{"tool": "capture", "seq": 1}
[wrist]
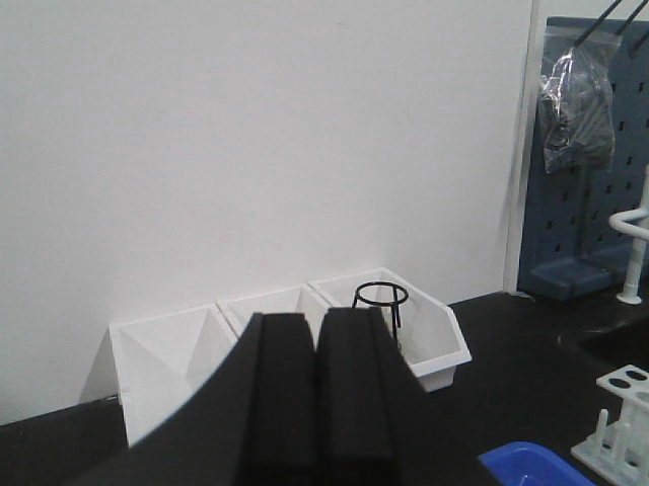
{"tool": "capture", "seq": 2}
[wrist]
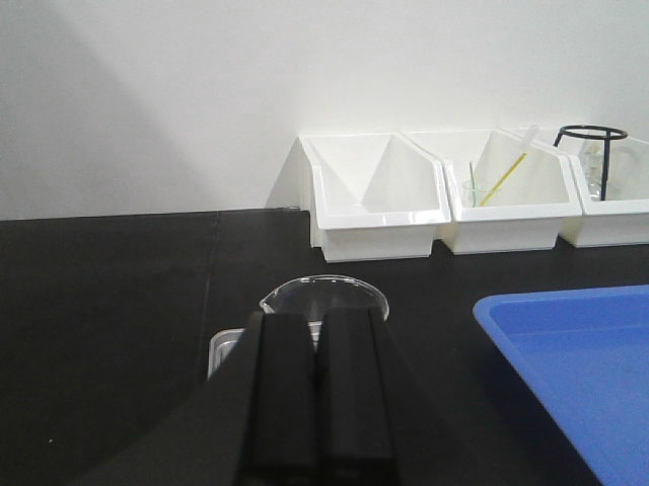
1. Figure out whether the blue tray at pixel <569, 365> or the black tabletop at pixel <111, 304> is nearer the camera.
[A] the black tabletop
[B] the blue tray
[B]
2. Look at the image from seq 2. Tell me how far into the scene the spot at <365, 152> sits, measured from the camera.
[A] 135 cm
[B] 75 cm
[B]
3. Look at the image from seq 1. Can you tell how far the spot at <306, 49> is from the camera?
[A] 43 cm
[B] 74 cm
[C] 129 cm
[B]
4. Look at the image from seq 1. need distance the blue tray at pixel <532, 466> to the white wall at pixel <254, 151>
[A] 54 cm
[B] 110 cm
[A]
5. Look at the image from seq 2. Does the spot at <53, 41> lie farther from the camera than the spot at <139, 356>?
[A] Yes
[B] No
[A]
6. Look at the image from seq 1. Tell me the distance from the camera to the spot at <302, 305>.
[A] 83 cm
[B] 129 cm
[A]
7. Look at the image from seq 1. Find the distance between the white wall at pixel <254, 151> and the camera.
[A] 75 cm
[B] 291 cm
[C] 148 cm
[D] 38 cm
[A]
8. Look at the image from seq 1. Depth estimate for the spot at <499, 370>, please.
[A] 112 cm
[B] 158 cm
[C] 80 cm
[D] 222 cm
[C]
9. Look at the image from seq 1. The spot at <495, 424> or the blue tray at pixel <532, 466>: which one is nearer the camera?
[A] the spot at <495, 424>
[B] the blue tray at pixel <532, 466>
[B]
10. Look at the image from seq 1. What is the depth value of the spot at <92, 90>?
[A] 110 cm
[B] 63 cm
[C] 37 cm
[B]
